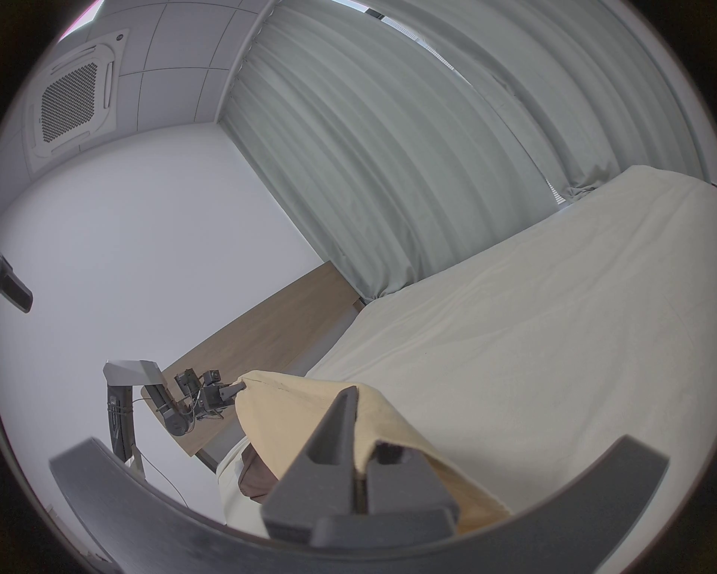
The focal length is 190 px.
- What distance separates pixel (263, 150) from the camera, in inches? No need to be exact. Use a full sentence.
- In this image, the depth of pixel (263, 150) is roughly 52 in.
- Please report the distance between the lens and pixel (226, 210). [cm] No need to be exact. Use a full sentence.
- Pixel (226, 210) has a depth from the camera of 123 cm.
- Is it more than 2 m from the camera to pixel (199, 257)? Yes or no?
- No.
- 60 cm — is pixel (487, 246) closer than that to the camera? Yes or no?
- No.
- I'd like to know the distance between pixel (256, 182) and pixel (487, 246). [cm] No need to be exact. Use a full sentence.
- The distance of pixel (256, 182) from pixel (487, 246) is about 183 cm.
